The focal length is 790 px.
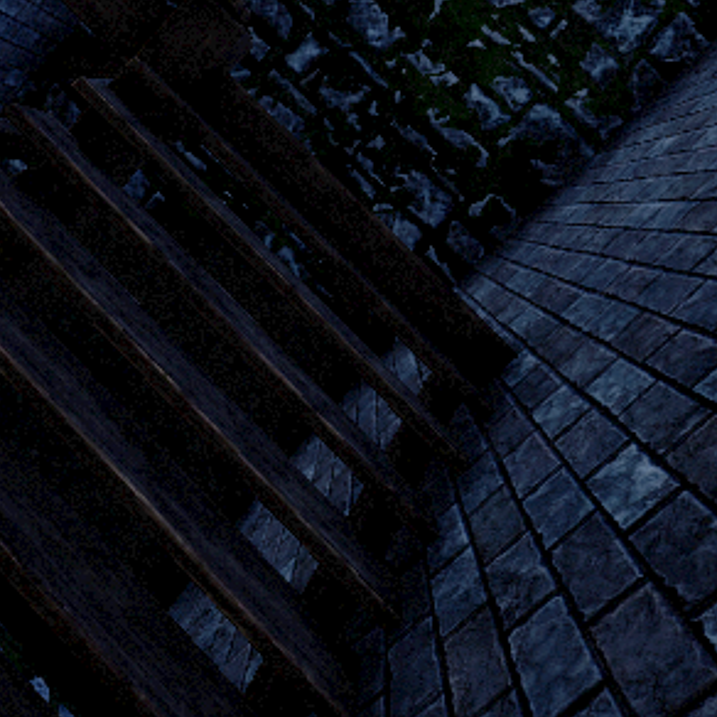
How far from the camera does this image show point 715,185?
360 cm

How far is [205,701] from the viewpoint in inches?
82.8

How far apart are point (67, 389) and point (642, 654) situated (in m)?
1.55

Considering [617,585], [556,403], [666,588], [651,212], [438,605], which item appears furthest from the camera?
[651,212]

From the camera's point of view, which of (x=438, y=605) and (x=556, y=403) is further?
(x=556, y=403)

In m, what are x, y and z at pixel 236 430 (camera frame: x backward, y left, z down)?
(-2.62, 0.42, 0.23)

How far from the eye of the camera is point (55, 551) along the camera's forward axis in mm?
1989

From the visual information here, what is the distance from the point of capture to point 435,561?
108 inches

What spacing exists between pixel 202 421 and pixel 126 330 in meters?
0.38

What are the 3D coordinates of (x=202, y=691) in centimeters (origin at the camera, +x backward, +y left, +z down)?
(-212, 42, 84)

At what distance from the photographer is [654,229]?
377 centimetres

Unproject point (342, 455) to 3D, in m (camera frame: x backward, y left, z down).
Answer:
(-2.84, 0.08, 0.32)

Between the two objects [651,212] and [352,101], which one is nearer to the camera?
[651,212]

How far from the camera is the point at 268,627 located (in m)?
2.26

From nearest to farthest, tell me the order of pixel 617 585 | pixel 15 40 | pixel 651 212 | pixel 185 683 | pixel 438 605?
pixel 617 585 < pixel 185 683 < pixel 438 605 < pixel 651 212 < pixel 15 40

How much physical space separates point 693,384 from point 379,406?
3078mm

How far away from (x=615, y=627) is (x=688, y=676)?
0.25 meters

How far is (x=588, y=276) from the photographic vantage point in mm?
3997

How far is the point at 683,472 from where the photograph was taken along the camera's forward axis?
81.8 inches

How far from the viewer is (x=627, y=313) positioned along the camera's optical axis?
10.5 ft

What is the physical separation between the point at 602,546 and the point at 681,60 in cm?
561

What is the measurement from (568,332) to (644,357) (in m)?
0.80

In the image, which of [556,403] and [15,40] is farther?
[15,40]
